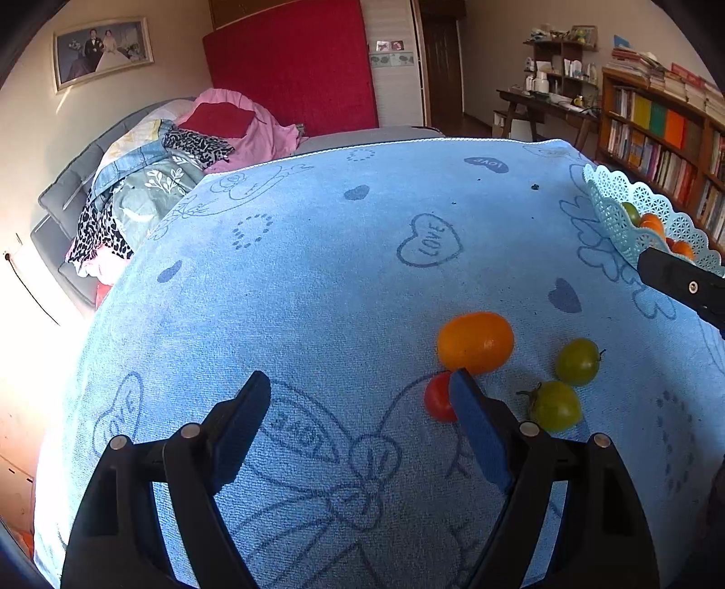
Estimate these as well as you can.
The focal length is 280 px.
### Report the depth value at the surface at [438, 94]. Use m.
Close to 3.945 m.

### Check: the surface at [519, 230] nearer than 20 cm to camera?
no

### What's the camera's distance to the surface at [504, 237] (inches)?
9.1 in from the camera.

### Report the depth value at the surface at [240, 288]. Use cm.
That's 22.1 cm.

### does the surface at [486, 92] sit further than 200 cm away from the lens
yes

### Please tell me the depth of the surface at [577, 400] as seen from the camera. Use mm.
Close to 105 mm.

